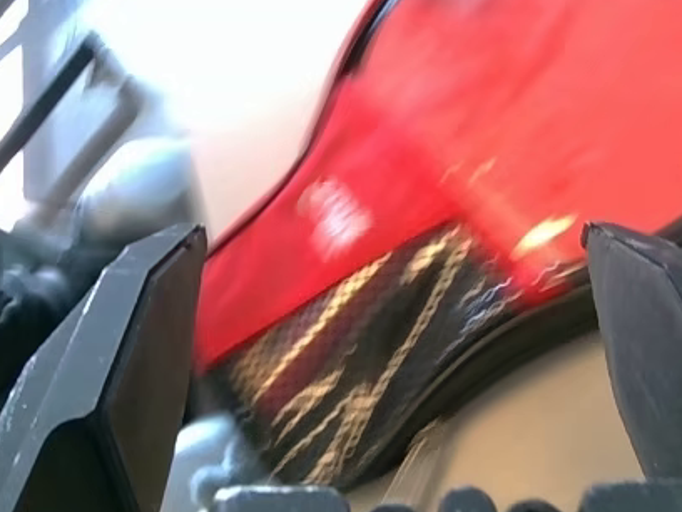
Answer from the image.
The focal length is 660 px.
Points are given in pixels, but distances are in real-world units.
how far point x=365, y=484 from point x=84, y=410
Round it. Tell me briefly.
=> Just about 16 cm.
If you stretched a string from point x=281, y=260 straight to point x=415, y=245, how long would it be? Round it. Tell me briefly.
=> Just about 5 cm.
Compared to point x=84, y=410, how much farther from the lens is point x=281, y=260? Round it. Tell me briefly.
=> Roughly 18 cm.
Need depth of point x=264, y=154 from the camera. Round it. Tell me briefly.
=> Somewhere near 30 cm.
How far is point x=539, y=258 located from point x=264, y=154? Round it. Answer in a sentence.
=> That's roughly 14 cm.
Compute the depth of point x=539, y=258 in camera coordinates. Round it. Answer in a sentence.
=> It's 21 cm away.
